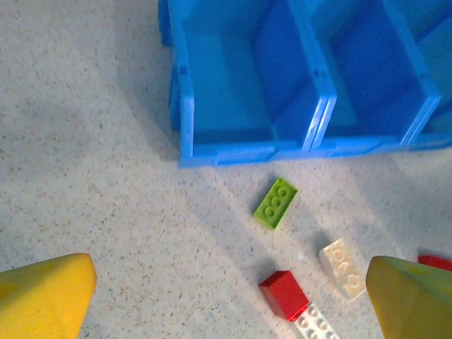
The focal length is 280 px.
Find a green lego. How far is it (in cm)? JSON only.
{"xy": [278, 199], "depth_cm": 34.2}
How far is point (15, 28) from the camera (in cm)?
34.5
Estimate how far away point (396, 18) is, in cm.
36.8
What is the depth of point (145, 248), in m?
0.296
